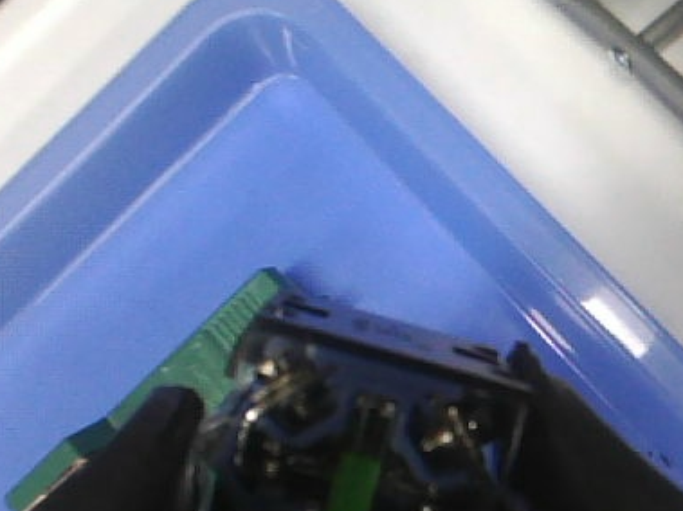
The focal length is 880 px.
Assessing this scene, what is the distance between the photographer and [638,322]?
247mm

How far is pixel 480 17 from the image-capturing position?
30.0 centimetres

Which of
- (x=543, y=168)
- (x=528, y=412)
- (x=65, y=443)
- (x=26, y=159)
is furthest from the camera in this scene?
(x=26, y=159)

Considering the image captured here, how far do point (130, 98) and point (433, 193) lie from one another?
0.103m

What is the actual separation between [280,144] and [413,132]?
56mm

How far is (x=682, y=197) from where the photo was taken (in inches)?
10.98

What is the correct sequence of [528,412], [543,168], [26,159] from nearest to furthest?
[528,412], [543,168], [26,159]

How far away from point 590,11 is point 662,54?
1.04 inches

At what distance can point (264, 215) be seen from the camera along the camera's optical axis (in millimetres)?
302

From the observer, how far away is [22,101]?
0.324 metres

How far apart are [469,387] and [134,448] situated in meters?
0.039

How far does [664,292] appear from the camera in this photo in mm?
277

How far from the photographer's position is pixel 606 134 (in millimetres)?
287

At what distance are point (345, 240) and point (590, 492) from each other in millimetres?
213

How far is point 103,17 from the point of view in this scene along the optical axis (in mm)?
324

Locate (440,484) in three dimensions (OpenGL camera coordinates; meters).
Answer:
(0.011, -0.026, -0.102)

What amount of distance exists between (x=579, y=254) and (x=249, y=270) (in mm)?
110

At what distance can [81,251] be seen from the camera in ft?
1.017

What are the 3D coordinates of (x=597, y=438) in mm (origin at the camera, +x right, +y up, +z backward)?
(28, -20, -99)

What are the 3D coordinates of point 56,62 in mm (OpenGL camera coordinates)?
(-104, 71, -324)

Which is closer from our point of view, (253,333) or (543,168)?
(253,333)

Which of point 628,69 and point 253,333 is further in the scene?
point 628,69

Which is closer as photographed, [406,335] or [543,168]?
[406,335]
